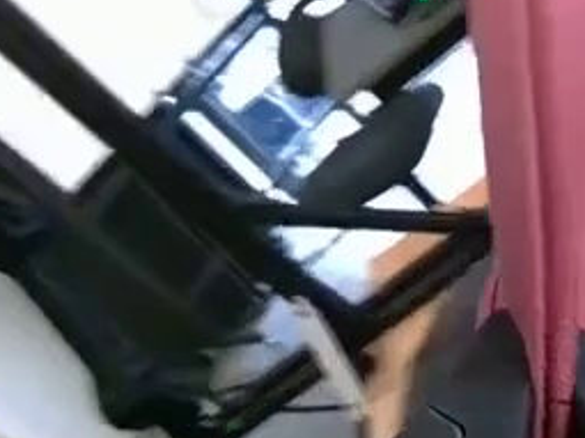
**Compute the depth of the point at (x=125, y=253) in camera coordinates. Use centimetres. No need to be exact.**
287 centimetres

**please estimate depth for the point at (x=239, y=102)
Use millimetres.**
3275 millimetres

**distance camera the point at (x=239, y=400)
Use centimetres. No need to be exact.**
100 centimetres

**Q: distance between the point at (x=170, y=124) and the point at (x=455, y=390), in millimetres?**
3046 millimetres

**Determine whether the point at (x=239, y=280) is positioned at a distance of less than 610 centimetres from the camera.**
yes

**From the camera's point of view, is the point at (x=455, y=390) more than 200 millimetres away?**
no

